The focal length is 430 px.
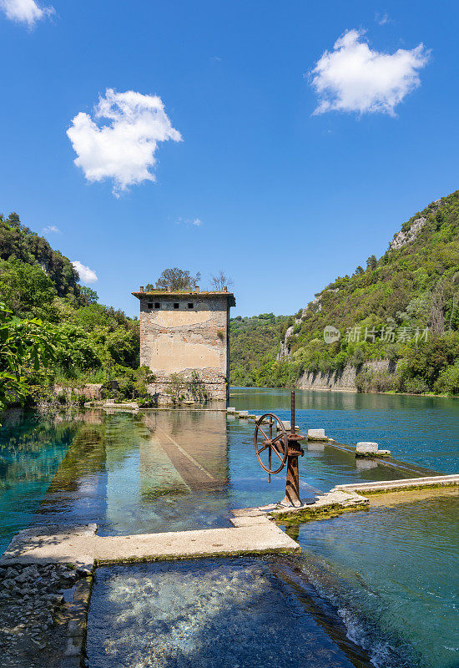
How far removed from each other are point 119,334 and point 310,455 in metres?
26.6

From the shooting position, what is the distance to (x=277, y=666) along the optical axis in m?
3.36

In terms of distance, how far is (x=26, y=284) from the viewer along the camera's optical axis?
31.7 m

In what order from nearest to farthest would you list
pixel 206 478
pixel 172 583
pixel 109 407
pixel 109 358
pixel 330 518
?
pixel 172 583, pixel 330 518, pixel 206 478, pixel 109 407, pixel 109 358

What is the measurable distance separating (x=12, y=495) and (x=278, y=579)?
601cm

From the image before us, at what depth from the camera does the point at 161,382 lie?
89.4ft

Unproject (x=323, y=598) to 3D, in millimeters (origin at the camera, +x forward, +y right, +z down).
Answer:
(4453, 964, 2712)

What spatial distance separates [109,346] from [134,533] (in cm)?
3003

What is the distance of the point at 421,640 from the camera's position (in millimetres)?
3889

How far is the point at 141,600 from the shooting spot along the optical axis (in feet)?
14.0

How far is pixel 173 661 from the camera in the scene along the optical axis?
3.37 m

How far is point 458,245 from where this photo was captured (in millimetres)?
76000

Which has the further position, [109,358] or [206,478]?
[109,358]

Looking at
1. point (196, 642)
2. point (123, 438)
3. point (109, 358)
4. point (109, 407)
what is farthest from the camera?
point (109, 358)

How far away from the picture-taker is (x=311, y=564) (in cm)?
522

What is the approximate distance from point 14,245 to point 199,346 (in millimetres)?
39419

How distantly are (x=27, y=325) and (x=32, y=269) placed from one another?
33.3 meters

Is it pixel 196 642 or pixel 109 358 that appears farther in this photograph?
pixel 109 358

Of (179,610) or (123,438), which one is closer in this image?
(179,610)

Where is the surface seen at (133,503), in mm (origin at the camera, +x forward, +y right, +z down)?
(7766, -1711, 3026)

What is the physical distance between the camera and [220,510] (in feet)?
23.6

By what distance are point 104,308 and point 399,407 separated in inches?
1318

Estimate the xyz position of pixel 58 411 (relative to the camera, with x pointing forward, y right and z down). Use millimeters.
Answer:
(24172, -9559, 4303)
